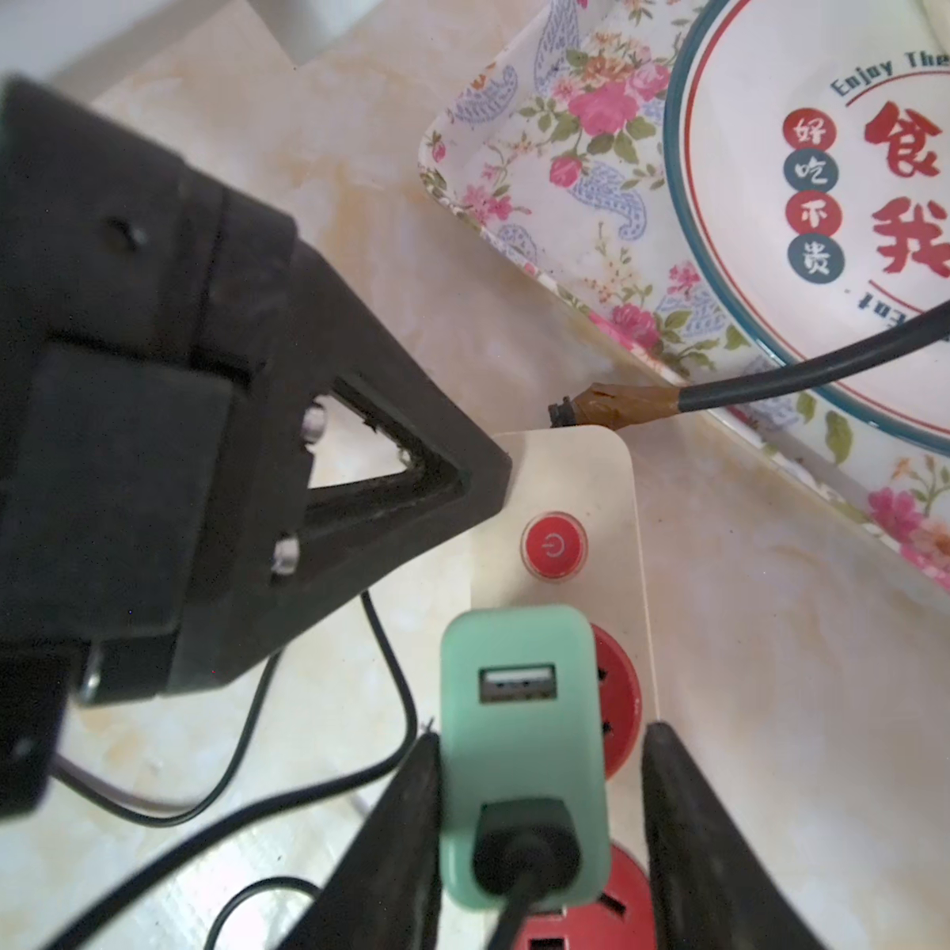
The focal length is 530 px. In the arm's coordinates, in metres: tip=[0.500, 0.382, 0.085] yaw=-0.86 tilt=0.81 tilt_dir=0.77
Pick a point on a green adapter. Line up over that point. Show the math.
Green adapter: pixel (522, 740)
Where the gripper would land: (547, 761)
Gap right in the image ≈ -0.003 m
Gap up in the image ≈ 0.004 m
Image right, in the arm's axes = (cos(yaw), sin(yaw)) = (cos(-0.86), sin(-0.86)) = (0.652, -0.758)
Image up, in the arm's axes = (-sin(yaw), cos(yaw)) = (0.758, 0.652)
Move = gap right · image right + gap up · image up = -0.003 · (0.652, -0.758) + 0.004 · (0.758, 0.652) = (0.001, 0.005) m
New position = tip + move = (0.500, 0.382) + (0.001, 0.005) = (0.501, 0.387) m
Distance to move = √(0.001² + 0.005²) = 0.005 m
Lined up before moving (within 0.02 m)? 0.005 < 0.02, so yes
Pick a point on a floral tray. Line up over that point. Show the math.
Floral tray: pixel (544, 164)
Where the gripper would land: (547, 761)
Gap right in the image ≈ -0.005 m
Gap up in the image ≈ 0.185 m
Image right, in the arm's axes = (cos(yaw), sin(yaw)) = (cos(-0.86), sin(-0.86)) = (0.652, -0.758)
Image up, in the arm's axes = (-sin(yaw), cos(yaw)) = (0.758, 0.652)
Move = gap right · image right + gap up · image up = -0.005 · (0.652, -0.758) + 0.185 · (0.758, 0.652) = (0.137, 0.124) m
New position = tip + move = (0.500, 0.382) + (0.137, 0.124) = (0.637, 0.506) m
Distance to move = √(0.137² + 0.124²) = 0.185 m
Lined up before moving (within 0.02 m)? 0.185 ≥ 0.02, so no
